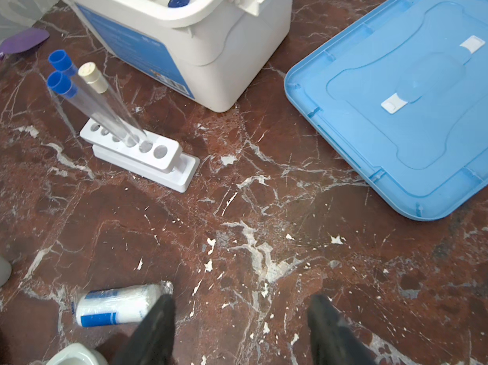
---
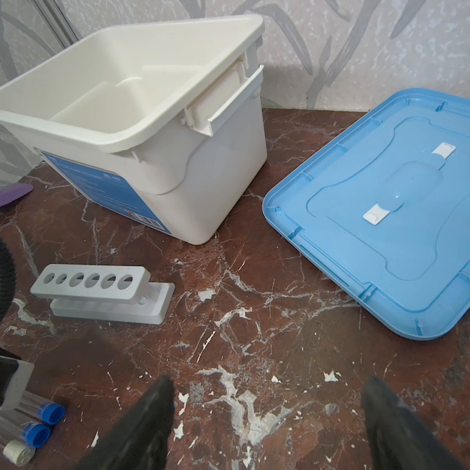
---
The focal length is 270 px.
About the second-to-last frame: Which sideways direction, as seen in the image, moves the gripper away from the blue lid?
Left
